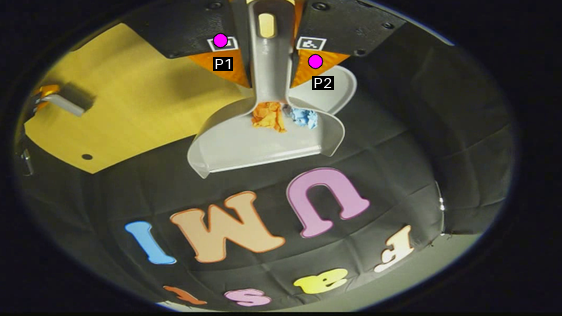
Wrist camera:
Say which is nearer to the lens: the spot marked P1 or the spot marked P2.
The spot marked P1.
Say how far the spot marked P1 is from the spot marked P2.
6cm.
